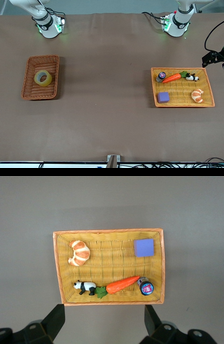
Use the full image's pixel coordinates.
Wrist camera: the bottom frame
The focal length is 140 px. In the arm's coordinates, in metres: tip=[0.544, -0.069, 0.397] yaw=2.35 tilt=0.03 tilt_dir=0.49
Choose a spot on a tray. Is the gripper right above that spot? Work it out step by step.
Tray: pixel (58, 267)
Going straight down, the gripper lands at: (111, 265)
Gap right in the picture ≈ -0.196 m
Gap up in the picture ≈ 0.007 m
Picture right, in the arm's axes = (cos(yaw), sin(yaw)) = (cos(2.35), sin(2.35)) = (-0.703, 0.711)
Picture up, in the arm's axes = (-sin(yaw), cos(yaw)) = (-0.711, -0.703)
Move = gap right · picture right + gap up · picture up = -0.196 · (-0.703, 0.711) + 0.007 · (-0.711, -0.703) = (0.133, -0.144) m
Goal = tip + move = (0.544, -0.069) + (0.133, -0.144) = (0.677, -0.213) m
Length of the move = √(0.133² + (-0.144)²) = 0.196 m
Lined up (within 0.02 m)? 0.196 ≥ 0.02, so no
